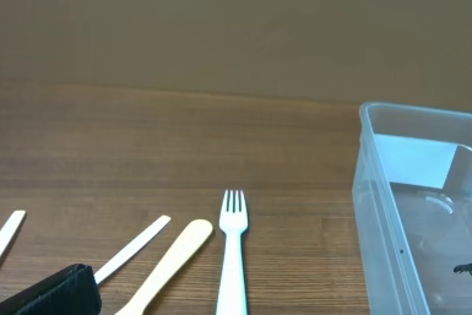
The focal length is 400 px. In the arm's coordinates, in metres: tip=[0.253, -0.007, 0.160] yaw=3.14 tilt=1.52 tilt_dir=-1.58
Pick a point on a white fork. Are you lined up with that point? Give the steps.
White fork: pixel (232, 296)
Going straight down, the gripper lands: below the picture
Gap right in the picture: about -0.022 m
Gap up in the picture: about 0.133 m
Picture right, in the arm's axes = (cos(yaw), sin(yaw)) = (cos(3.14), sin(3.14)) = (-1.000, 0.002)
Picture up, in the arm's axes = (-sin(yaw), cos(yaw)) = (-0.002, -1.000)
Move = gap right * picture right + gap up * picture up = -0.022 * (-1.000, 0.002) + 0.133 * (-0.002, -1.000) = (0.022, -0.133) m
Target = tip + move = (0.253, -0.007) + (0.022, -0.133) = (0.275, -0.140) m
Length of the move = sqrt(0.022^2 + (-0.133)^2) = 0.135 m
Lined up (within 0.02 m)? 0.135 >= 0.02, so no
